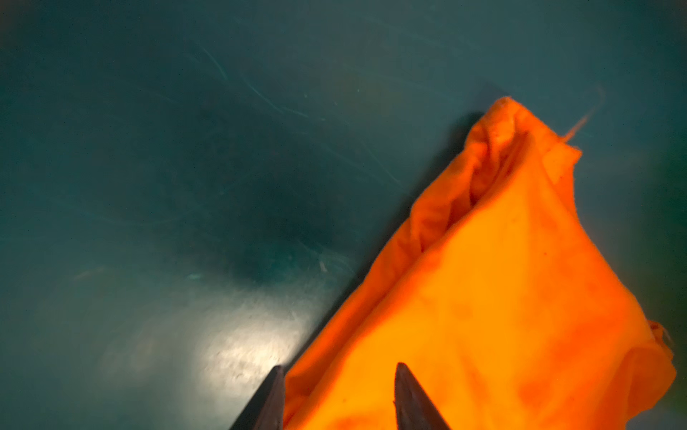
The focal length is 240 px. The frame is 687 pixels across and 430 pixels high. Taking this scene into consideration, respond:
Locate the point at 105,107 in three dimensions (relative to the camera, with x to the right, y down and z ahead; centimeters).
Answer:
(-9.8, -4.4, 10.0)

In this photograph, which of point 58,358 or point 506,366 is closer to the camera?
point 58,358

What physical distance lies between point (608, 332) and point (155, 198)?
30.0 centimetres

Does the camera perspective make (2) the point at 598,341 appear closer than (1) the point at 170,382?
No

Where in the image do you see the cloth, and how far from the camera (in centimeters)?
[502, 297], 15.2 centimeters

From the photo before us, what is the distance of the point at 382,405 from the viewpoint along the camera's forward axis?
12.5cm

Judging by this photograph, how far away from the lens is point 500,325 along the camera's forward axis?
15.5 cm

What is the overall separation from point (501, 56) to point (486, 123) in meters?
0.041

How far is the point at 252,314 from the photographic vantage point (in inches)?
5.01

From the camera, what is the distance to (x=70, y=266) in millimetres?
105

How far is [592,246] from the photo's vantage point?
16.4 cm

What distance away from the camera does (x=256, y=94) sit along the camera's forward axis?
112mm

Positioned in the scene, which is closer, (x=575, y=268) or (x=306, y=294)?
(x=306, y=294)

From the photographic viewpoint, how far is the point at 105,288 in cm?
11.0

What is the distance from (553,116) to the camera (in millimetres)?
154

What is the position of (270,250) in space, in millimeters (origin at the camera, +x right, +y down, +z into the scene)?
(-37, 15, 124)

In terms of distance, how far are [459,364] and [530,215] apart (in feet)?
0.309

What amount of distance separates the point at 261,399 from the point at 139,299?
0.084m
